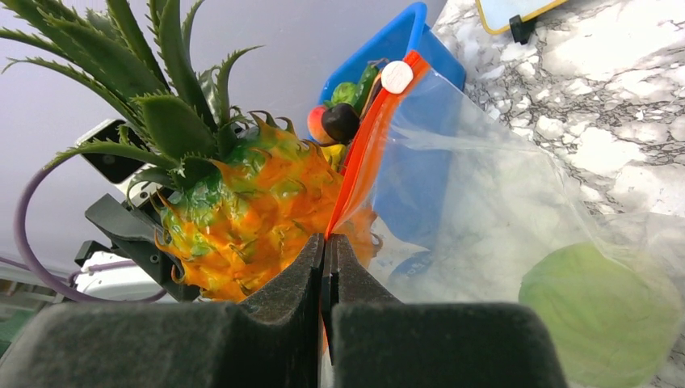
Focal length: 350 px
Say the depth of the surface at (111,127). [centimeters] Tell me briefly. Estimated at 27.2 cm.
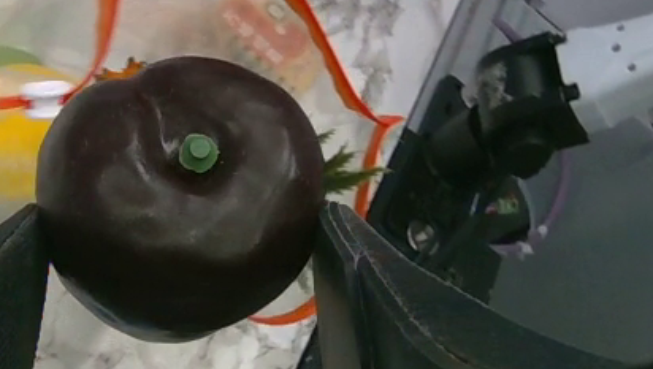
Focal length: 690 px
Say the depth of the surface at (462,355). [centimeters] Tell me briefly. Estimated at 7.2 cm.
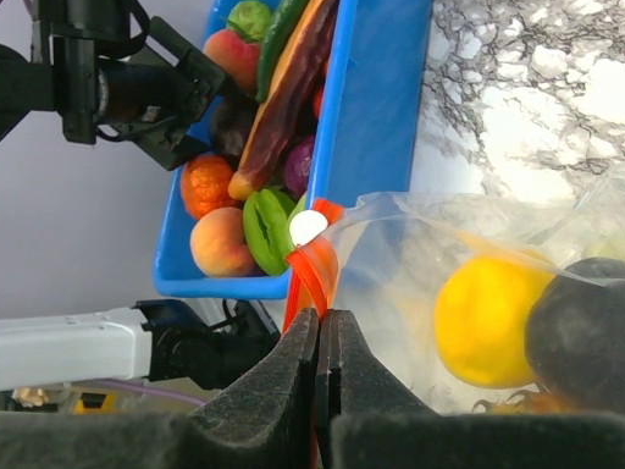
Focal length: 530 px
Say the depth of the surface at (148,424). [centimeters] Tell me briefly. Estimated at 3.4 cm.
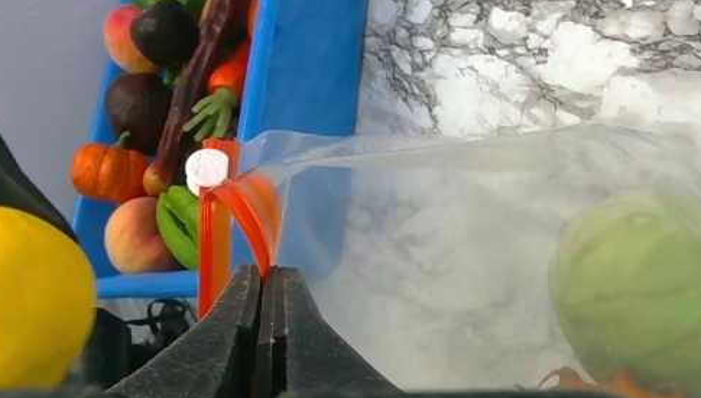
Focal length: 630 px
Say the depth of the surface at (393,346). [centimeters] Tell me briefly. Estimated at 43.3 cm.
